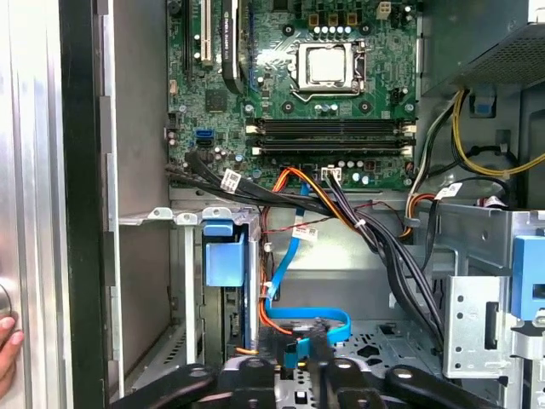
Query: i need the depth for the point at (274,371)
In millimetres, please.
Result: 110
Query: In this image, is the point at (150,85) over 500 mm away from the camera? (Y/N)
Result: N
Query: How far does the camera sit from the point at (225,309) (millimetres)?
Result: 208
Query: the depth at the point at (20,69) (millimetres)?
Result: 357
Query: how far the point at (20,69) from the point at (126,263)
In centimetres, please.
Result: 26.9
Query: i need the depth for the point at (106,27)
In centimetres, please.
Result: 18.5
